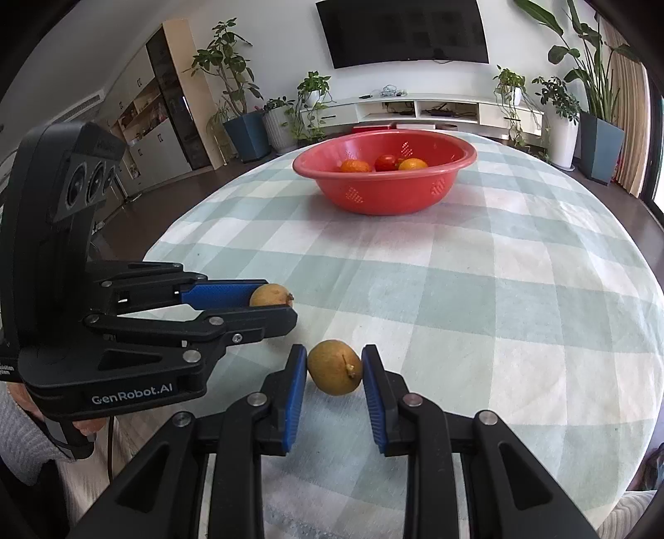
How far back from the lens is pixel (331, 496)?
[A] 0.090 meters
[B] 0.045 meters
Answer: A
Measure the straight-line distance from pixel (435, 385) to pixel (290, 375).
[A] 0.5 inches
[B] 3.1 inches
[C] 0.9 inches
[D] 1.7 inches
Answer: B
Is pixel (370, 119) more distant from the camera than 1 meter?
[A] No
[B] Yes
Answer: B
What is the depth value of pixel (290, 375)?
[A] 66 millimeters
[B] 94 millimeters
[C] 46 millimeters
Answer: B
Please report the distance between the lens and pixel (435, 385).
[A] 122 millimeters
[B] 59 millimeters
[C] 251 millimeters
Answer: A
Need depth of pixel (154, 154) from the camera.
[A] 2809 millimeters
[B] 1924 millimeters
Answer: A
